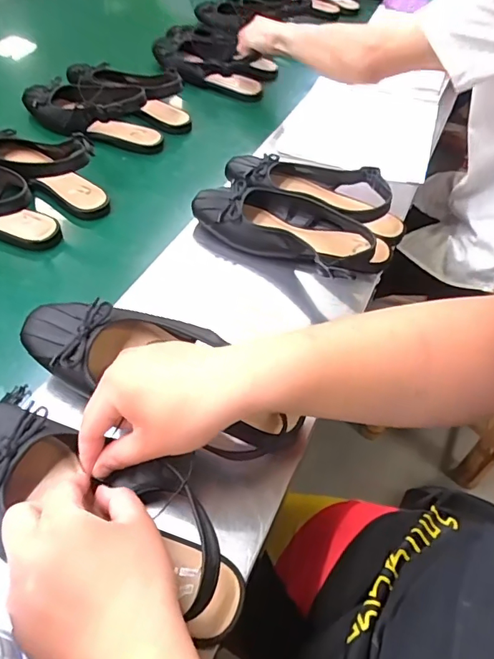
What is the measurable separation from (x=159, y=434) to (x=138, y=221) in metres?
0.406

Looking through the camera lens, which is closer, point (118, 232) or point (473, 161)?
point (118, 232)

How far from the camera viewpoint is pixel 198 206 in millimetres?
601

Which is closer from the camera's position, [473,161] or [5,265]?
[5,265]

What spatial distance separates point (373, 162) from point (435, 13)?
0.454m

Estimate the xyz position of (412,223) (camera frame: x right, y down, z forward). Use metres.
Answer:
(0.362, -0.232, 1.064)

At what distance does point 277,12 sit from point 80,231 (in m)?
0.845

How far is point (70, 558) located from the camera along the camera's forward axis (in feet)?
0.883

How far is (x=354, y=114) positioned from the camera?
0.992m

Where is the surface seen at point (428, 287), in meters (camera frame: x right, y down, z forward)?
(0.356, -0.082, 0.950)

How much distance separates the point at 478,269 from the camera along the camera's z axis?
2.797 ft

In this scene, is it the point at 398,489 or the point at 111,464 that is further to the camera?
the point at 398,489

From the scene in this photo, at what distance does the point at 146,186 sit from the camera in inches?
28.85

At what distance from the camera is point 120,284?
0.596 meters

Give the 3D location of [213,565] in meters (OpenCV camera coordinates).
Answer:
(-0.022, 0.158, 0.317)

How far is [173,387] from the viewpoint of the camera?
340 millimetres

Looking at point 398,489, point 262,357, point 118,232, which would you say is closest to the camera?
point 262,357

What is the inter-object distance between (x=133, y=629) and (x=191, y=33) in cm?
106.9

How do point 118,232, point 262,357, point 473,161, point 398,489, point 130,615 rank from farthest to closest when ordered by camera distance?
1. point 398,489
2. point 473,161
3. point 118,232
4. point 262,357
5. point 130,615

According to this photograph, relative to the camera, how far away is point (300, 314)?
598 millimetres

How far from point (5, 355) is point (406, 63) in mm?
662

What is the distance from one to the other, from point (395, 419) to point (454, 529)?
0.170m

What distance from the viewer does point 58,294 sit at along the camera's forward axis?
0.563m
